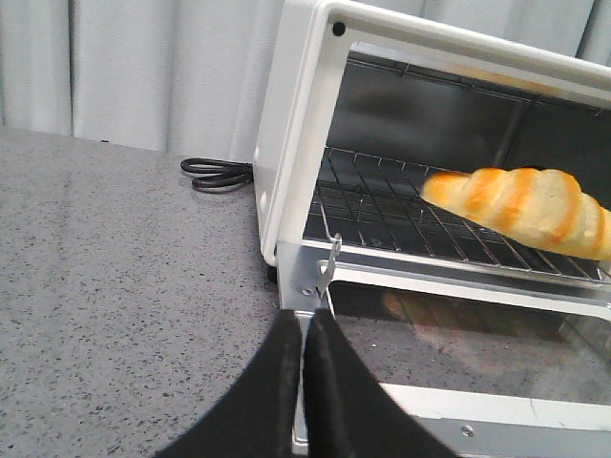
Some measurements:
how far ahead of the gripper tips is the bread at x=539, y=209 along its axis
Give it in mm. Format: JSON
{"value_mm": 206}
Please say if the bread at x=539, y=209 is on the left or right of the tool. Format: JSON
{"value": "right"}
